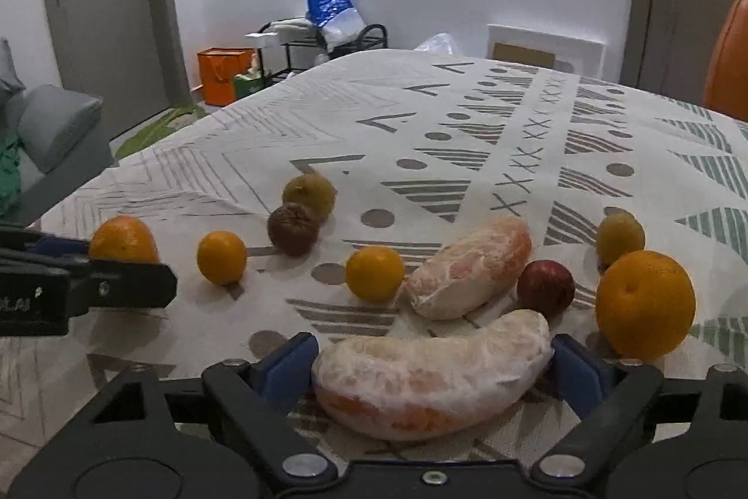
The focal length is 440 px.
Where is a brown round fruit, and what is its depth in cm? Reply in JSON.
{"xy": [293, 227], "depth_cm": 20.0}
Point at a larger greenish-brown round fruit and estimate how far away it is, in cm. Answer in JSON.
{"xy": [309, 190], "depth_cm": 21.8}
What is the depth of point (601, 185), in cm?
25.5
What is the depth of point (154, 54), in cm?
211.0
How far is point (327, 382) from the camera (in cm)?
11.7
